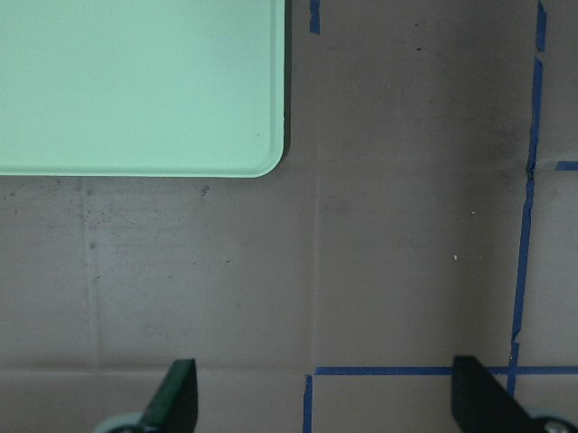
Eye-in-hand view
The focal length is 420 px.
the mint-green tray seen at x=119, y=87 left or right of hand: Left.
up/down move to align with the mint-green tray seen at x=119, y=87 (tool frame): 16.3 centimeters up.
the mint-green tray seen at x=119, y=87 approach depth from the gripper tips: 28.8 centimeters.
